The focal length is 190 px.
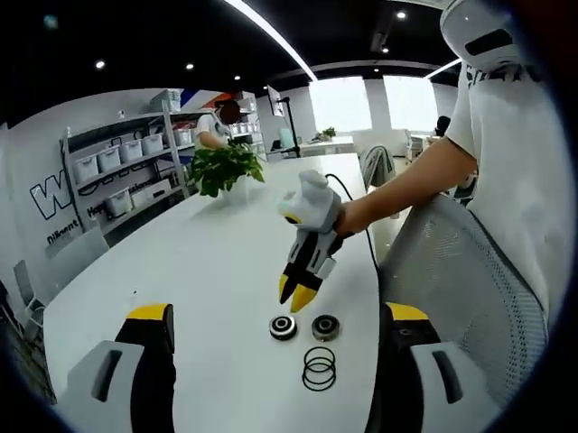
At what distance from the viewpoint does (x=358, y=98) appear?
4.543 meters

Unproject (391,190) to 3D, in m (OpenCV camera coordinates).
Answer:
(0.178, -0.049, 0.283)

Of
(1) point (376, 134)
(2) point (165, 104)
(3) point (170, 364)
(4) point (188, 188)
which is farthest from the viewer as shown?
(1) point (376, 134)

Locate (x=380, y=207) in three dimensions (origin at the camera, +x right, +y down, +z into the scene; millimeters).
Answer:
(160, -22, 291)

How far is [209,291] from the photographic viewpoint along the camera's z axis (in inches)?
15.07

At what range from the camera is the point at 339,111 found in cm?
488.8

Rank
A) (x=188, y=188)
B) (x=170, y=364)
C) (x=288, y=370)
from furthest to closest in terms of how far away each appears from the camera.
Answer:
(x=188, y=188) → (x=288, y=370) → (x=170, y=364)

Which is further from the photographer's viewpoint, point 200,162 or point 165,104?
point 165,104

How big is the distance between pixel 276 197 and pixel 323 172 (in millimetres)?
459

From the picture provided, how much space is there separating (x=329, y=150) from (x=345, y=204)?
3.618m

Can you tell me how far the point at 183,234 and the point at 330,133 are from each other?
171.61 inches

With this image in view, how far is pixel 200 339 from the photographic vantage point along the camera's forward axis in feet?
0.877

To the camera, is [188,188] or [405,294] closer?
[405,294]

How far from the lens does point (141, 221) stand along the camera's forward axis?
87.81 inches

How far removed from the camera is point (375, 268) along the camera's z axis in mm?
361

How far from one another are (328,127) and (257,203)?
5318mm

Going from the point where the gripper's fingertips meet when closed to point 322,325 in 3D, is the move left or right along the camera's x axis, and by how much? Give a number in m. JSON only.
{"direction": "right", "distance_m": 0.053}

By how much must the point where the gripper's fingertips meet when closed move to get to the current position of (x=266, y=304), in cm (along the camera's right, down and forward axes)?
(-3.8, 9.9, 21.8)

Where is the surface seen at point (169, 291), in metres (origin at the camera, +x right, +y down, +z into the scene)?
(-0.290, 0.180, 0.393)

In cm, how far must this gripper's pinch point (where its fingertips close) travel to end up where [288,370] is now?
17.8

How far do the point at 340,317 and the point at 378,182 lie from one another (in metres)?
0.883

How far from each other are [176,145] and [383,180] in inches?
106.53

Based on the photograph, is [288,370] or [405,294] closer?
[288,370]

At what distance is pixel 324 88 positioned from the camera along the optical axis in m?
4.718

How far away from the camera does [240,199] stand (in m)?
0.920

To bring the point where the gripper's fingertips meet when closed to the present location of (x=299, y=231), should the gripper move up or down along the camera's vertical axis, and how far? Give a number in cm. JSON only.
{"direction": "up", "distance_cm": 4.0}

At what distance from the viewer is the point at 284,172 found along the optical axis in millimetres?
1390
